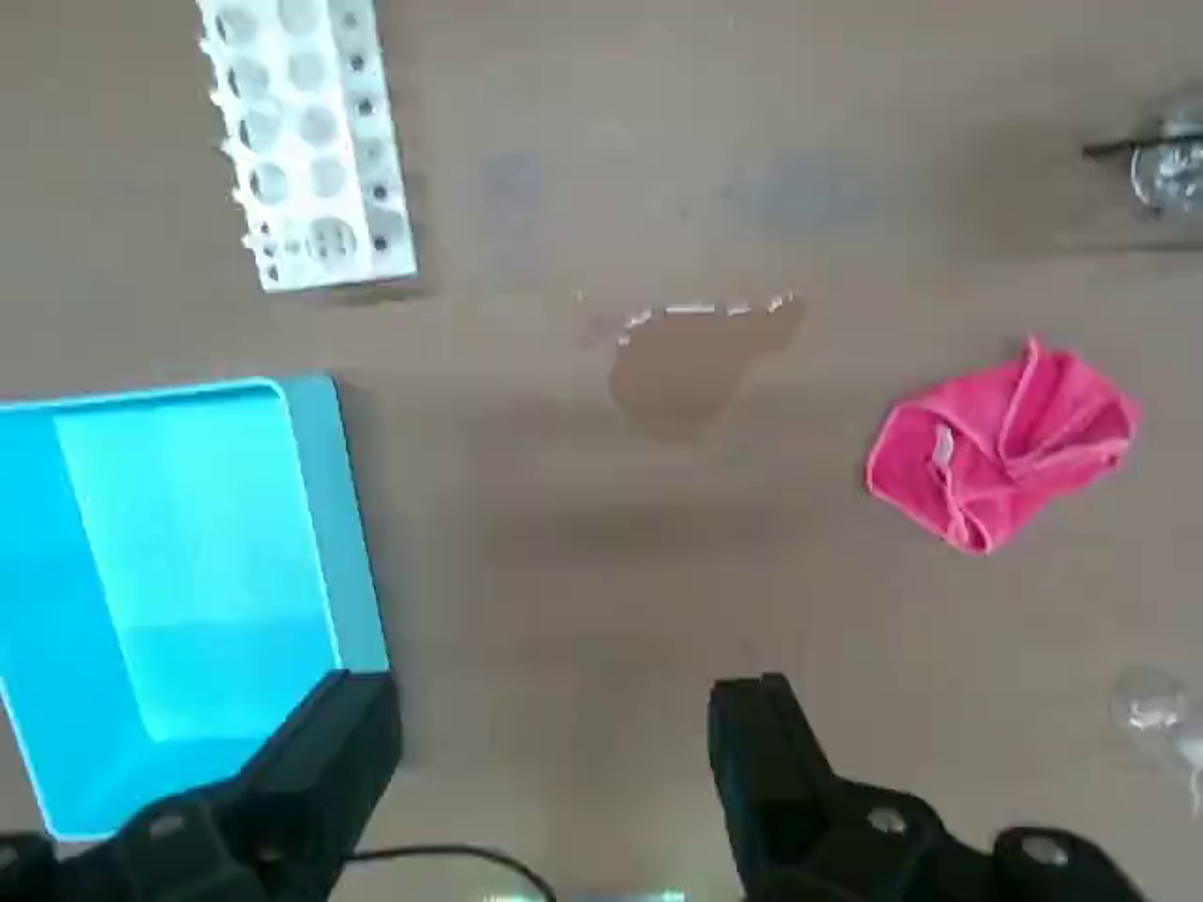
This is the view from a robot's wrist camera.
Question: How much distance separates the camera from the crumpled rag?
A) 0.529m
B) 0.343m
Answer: A

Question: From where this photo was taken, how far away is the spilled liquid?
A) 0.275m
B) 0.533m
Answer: B

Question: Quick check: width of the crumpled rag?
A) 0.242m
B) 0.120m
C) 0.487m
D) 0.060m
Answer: B

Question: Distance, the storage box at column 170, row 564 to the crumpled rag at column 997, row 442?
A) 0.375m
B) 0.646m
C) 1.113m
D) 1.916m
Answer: B

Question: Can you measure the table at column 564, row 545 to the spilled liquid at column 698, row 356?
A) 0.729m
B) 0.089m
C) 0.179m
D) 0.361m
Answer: C

